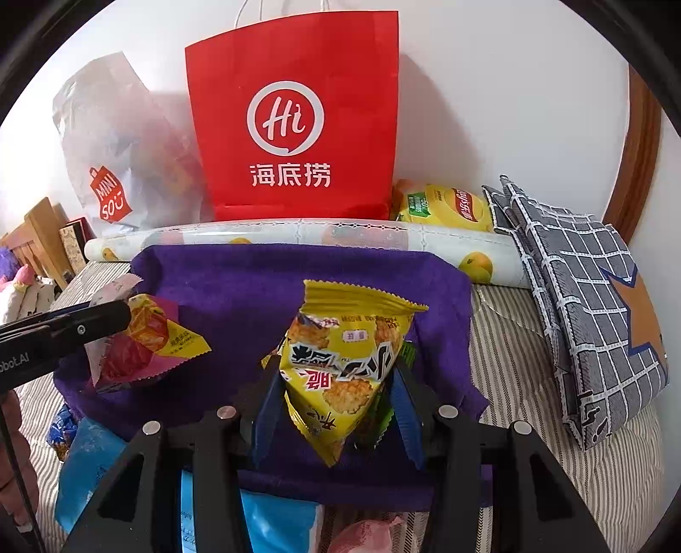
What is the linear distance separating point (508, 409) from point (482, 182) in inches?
12.78

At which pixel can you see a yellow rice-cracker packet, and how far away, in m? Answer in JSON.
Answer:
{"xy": [345, 362], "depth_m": 0.097}

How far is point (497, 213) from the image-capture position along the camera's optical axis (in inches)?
11.69

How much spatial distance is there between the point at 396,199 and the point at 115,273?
0.42m

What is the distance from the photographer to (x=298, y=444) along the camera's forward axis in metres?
0.15

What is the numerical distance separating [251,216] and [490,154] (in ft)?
1.15

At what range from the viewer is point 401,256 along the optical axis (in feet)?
0.78

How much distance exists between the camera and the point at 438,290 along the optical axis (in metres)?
0.21

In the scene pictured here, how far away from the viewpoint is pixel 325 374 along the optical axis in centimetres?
9.7

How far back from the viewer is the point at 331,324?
97mm

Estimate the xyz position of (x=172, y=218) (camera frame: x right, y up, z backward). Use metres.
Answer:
(-0.225, 0.105, -0.298)

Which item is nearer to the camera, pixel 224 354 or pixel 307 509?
pixel 307 509

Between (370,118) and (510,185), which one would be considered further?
(510,185)

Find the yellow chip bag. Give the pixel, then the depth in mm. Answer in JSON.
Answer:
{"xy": [447, 207], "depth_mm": 302}

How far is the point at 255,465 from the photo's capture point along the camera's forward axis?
2.50 inches

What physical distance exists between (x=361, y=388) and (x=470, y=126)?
0.37 metres

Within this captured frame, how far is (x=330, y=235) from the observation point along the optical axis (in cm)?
25.0

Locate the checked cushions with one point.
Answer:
(586, 297)

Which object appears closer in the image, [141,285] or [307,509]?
[307,509]

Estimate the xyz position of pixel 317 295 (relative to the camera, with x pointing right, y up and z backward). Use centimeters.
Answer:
(-0.7, 0.0, -9.5)
